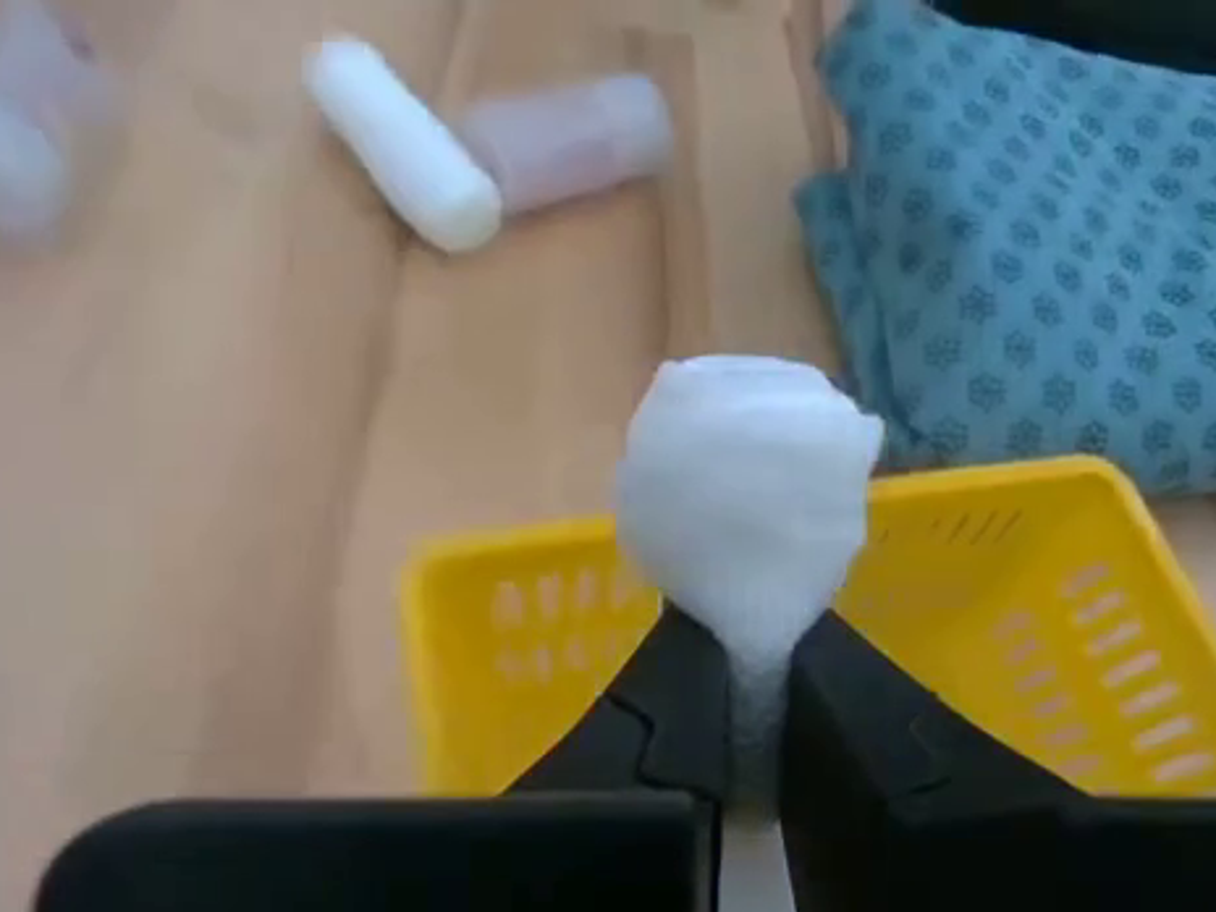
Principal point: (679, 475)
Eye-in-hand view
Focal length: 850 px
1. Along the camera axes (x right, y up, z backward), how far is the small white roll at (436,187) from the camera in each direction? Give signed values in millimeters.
-68, 84, -246
